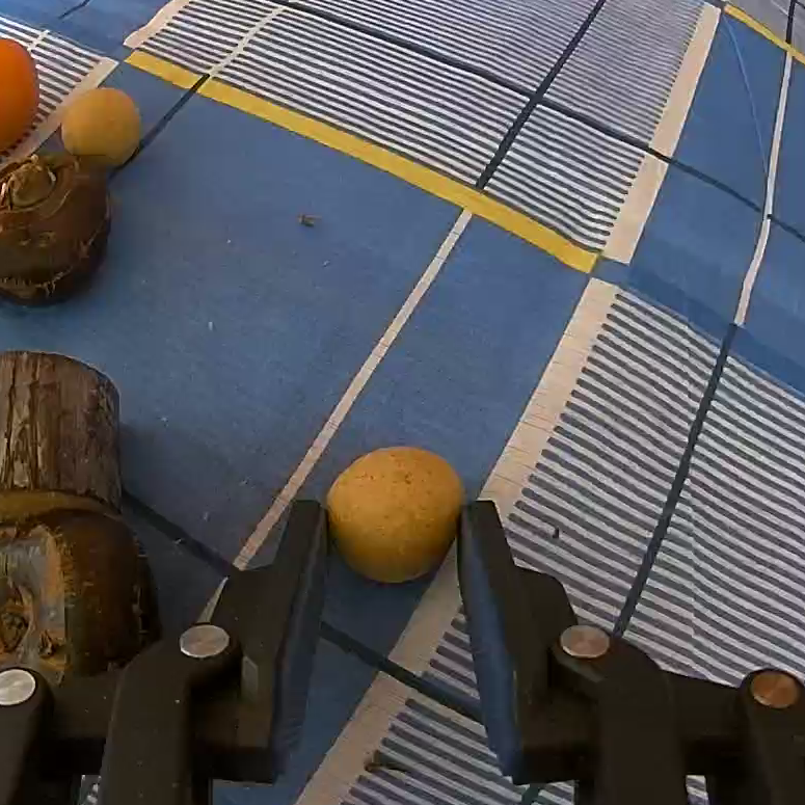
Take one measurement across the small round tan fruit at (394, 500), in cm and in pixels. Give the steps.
Actual size ≈ 2.6 cm
Endpoints: (394, 448), (394, 582)
Size in pixels = 582 − 448 = 134 px
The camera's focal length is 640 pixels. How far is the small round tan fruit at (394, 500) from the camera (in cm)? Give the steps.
Depth = focal length × actual size / size in pixels = 640 × 2.6 / 134 = 12.4 cm
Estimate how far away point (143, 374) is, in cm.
14.3
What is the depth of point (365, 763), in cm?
10.8
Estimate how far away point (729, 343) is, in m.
0.150
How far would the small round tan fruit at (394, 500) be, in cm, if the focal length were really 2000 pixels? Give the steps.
Depth = focal length × actual size / size in pixels = 2000 × 2.6 / 134 = 38.8 cm
